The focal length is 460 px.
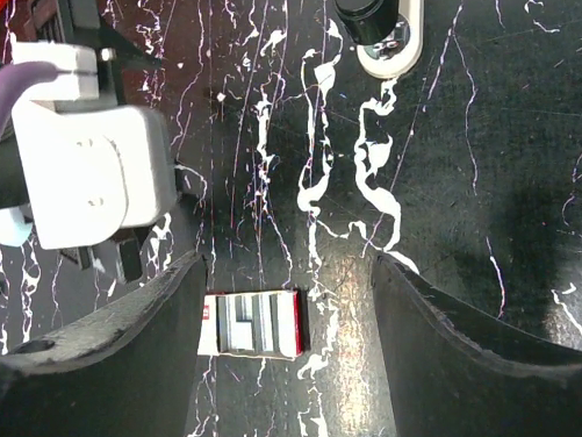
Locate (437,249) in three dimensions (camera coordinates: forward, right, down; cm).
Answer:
(24.6, 7.9, 1.7)

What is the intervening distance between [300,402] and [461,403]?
0.740 ft

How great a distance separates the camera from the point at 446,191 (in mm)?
245

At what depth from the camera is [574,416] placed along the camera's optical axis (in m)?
0.048

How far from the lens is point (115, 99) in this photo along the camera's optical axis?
0.150 m

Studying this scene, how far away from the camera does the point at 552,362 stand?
62 mm

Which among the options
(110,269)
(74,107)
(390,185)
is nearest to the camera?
(74,107)

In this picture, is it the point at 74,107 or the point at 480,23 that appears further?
the point at 480,23

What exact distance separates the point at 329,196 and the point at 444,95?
0.087 meters

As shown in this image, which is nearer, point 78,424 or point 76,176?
point 78,424

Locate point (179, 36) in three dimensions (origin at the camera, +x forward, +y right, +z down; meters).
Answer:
(0.342, -0.085, -0.138)

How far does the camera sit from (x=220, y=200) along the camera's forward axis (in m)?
0.315

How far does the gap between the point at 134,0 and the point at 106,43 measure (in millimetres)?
162

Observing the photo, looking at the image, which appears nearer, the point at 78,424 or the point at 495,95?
the point at 78,424

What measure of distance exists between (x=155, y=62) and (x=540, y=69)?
0.228m

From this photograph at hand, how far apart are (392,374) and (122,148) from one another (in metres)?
0.109

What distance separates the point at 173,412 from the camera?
0.359 ft

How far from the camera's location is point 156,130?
0.158 metres

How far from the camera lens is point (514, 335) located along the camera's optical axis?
0.082 metres

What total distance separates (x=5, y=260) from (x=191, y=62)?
0.269 metres

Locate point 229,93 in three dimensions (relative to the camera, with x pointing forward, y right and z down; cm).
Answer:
(31.7, -4.3, -8.7)

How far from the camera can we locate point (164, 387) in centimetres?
10.1

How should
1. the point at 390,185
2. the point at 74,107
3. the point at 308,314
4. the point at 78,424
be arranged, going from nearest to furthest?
the point at 78,424
the point at 74,107
the point at 390,185
the point at 308,314
